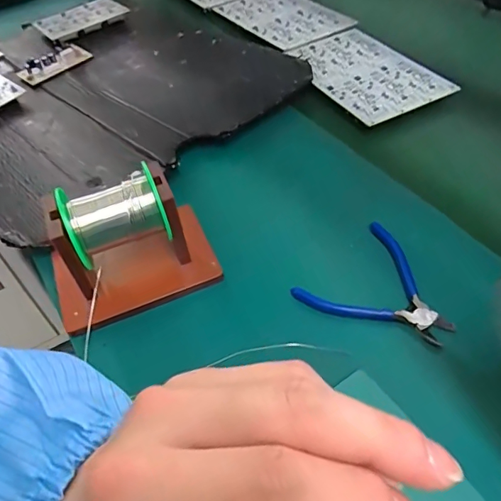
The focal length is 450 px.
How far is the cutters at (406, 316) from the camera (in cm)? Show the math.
Edge pixels: (370, 225), (454, 330)
True span ≈ 11.2 cm
Apparent span = √((454 - 370)² + (330 - 225)²) = 134 px
Depth = focal length × true span / apparent span = 450 × 11.2 / 134 = 37.6 cm
